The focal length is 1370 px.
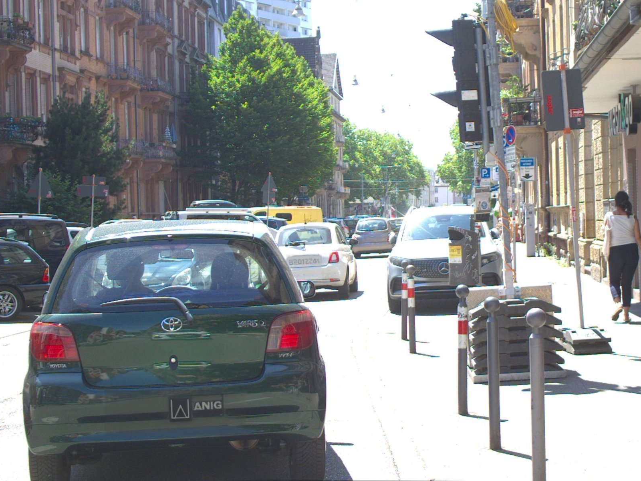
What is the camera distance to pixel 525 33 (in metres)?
44.8

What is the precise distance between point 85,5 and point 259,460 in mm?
62006

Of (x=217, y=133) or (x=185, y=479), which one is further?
(x=217, y=133)

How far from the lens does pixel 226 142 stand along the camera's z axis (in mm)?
78801

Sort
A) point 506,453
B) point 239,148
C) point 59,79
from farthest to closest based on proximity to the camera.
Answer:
1. point 239,148
2. point 59,79
3. point 506,453

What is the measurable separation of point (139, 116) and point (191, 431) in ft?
236

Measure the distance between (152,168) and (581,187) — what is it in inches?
2018

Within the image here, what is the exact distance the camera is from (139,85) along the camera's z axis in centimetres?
7453

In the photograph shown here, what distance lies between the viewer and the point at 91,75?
216 feet

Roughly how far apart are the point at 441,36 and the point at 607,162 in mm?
10244

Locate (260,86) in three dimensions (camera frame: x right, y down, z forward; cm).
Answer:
(-350, -885, 7965)

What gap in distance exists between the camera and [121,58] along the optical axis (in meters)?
73.9

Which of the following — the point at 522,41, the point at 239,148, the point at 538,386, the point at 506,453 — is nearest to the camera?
the point at 506,453

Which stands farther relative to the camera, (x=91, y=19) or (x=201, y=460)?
(x=91, y=19)

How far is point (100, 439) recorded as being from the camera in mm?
6662

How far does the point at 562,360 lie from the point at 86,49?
2229 inches

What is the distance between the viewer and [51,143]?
5303 centimetres

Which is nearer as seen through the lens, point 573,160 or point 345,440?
point 345,440

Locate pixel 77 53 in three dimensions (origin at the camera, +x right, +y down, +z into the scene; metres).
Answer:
(-11.55, -8.84, 65.48)

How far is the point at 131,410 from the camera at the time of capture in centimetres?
691

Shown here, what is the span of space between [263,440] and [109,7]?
62.8 metres

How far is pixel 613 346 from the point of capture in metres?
14.5

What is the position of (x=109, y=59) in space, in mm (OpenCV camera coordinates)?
(-10838, -9241, 70704)
